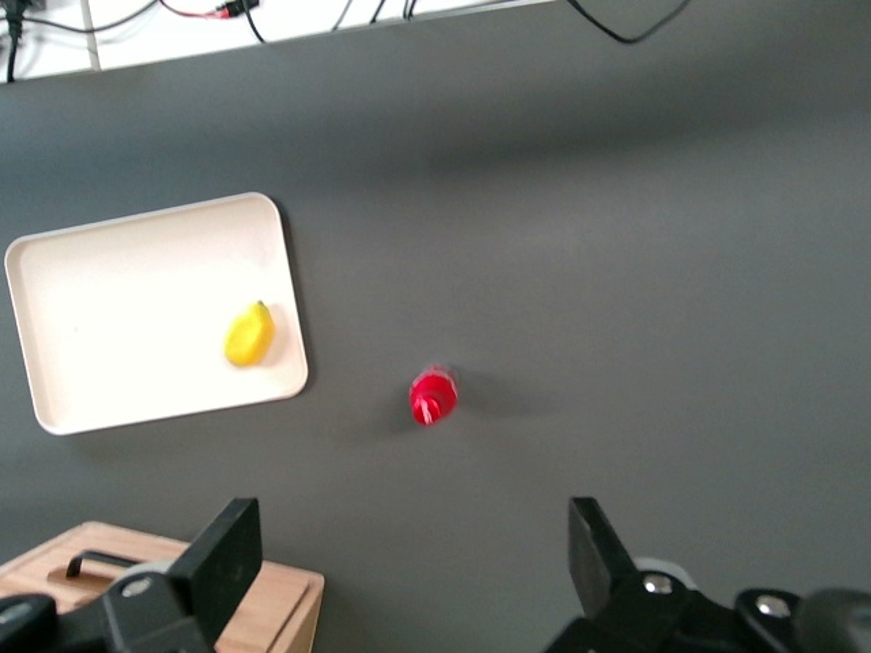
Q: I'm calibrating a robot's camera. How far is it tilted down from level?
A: 87 deg
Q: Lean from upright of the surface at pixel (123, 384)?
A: 90 deg
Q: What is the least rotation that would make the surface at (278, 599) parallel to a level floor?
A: 87 deg
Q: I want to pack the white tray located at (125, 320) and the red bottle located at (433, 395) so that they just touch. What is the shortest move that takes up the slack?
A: 15 cm
